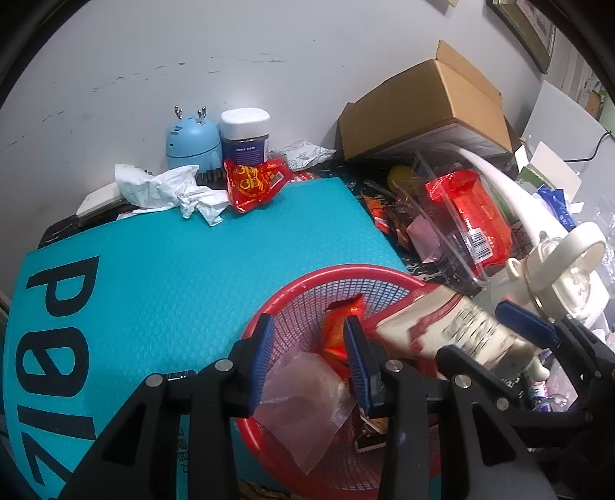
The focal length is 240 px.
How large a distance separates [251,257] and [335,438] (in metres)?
0.192

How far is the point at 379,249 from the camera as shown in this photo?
272 millimetres

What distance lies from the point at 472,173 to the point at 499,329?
25.9 cm

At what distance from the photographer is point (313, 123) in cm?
36.3

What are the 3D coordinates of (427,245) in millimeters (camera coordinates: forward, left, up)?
(270, -153, 19)

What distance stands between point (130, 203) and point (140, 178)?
0.188ft

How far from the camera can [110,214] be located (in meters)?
0.258

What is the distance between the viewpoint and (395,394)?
63 mm

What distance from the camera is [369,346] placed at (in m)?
0.090

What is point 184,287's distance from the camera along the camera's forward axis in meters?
0.215

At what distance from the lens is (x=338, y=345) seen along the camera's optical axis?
0.152 m

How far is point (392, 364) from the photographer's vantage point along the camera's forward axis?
0.076 metres

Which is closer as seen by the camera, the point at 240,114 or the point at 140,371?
the point at 140,371

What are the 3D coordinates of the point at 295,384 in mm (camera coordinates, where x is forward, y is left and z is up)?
(121, 6, -70)

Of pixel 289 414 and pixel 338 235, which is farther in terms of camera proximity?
pixel 338 235

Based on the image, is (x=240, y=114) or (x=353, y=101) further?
(x=353, y=101)

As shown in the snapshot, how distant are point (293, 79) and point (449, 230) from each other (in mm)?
315

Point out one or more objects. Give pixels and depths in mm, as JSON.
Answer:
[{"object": "white-lidded dark jar", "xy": [244, 135], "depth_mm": 281}, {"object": "brown cardboard box", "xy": [426, 112], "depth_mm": 212}]
